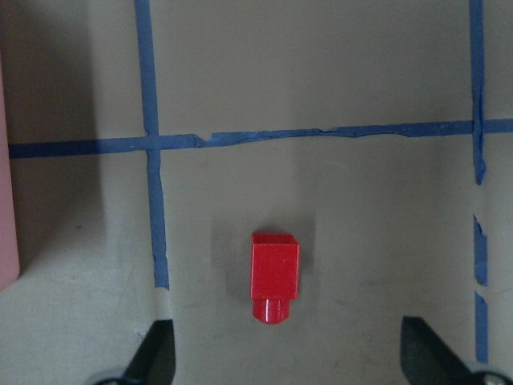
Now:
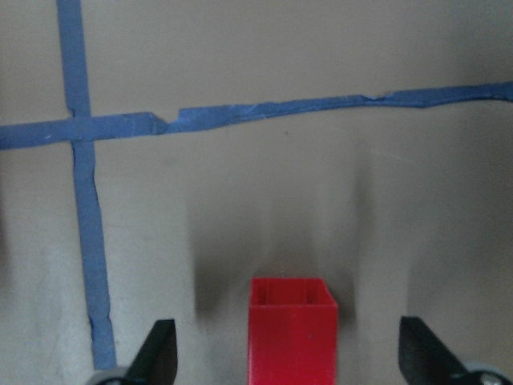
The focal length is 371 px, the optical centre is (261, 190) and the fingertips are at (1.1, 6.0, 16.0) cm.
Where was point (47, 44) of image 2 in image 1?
[133, 90]
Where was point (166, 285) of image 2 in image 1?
[200, 236]
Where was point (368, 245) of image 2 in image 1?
[320, 215]
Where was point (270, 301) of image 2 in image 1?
[263, 242]
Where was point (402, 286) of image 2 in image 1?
[339, 239]
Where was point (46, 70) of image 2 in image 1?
[132, 106]
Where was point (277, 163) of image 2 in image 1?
[268, 166]
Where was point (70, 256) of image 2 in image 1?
[143, 218]
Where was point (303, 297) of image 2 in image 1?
[281, 242]
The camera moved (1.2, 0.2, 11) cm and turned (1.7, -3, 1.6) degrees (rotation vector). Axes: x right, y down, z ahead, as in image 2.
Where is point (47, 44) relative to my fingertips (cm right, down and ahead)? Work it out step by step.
In image 1: (133, 90)
Lens distortion: small
With the camera's turn undone = (133, 90) rotated by (-1.7, 3, -1.6) degrees = (153, 107)
Disparity in x = 153 − 47 = 106 px
Pixels from centre = 153 − 261 = -108 px
Depth = (focal length × move right − pixels from centre × move ahead) / disparity = (371 × 1.2 − (-108) × 11) / 106 = (445.2 − (-1188)) / 106 = 1633.2 / 106 = 15.4 cm
Right of the camera = (x − centre x) × depth / focal length = (47 − 261) × 15.4 / 371 = -8.9 cm
Down from the camera = (y − centre y) × depth / focal length = (44 − 190) × 15.4 / 371 = -6.1 cm
Offset = (right, down, depth) − fingertips = (-8.9, -6.1, 15.4) − (1.1, 6.0, 16.0) = (-10.0, -12.1, -0.6) cm
Between the fingers? no
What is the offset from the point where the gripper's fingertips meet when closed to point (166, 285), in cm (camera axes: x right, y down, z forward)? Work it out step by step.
In image 1: (200, 236)
Lens distortion: small
With the camera's turn undone = (200, 236) rotated by (-1.7, 3, -1.6) degrees = (221, 248)
Disparity in x = 221 − 166 = 55 px
Pixels from centre = 221 − 261 = -40 px
Depth = (focal length × move right − pixels from centre × move ahead) / disparity = (371 × 1.2 − (-40) × 11) / 55 = (445.2 − (-440)) / 55 = 885.2 / 55 = 16.1 cm
Right of the camera = (x − centre x) × depth / focal length = (166 − 261) × 16.1 / 371 = -4.1 cm
Down from the camera = (y − centre y) × depth / focal length = (285 − 190) × 16.1 / 371 = 4.1 cm
Offset = (right, down, depth) − fingertips = (-4.1, 4.1, 16.1) − (1.1, 6.0, 16.0) = (-5.2, -1.9, 0.1) cm
Between the fingers? no
